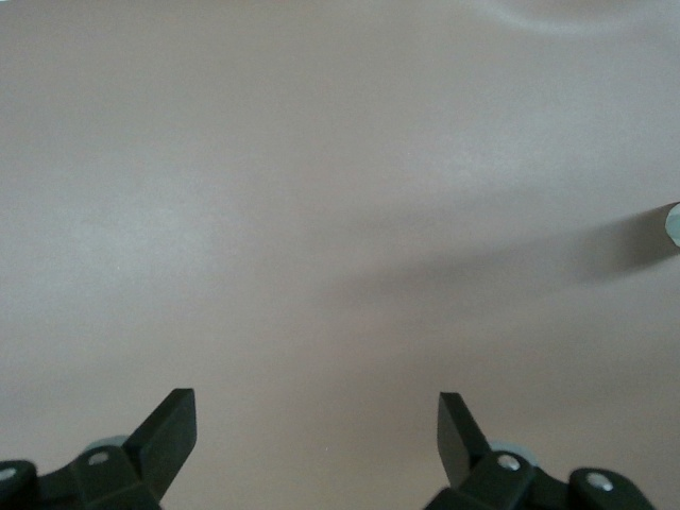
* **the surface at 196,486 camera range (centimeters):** 52.9
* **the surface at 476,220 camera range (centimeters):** 54.8
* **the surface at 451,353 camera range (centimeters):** 55.9
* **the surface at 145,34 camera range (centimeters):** 47.7
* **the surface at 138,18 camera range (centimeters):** 47.4
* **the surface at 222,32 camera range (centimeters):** 48.8
